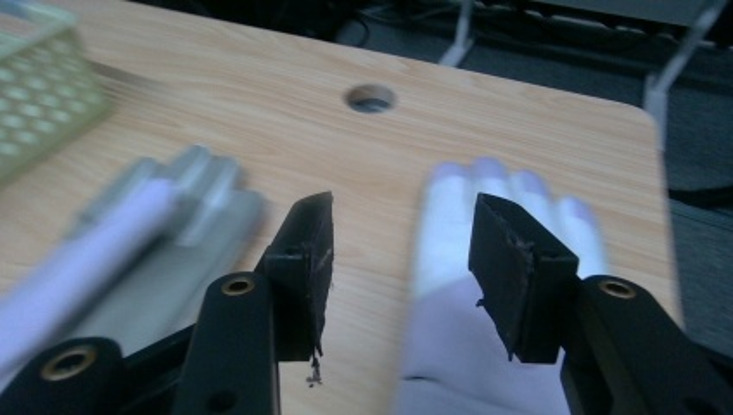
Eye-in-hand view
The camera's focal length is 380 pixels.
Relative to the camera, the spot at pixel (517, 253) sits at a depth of 0.076 m.
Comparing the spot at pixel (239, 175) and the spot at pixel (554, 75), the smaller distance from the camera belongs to the spot at pixel (239, 175).
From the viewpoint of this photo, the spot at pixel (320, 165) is 0.302 m away.
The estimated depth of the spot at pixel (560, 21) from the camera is 1.813 m.
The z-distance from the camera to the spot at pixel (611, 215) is 0.269 m.
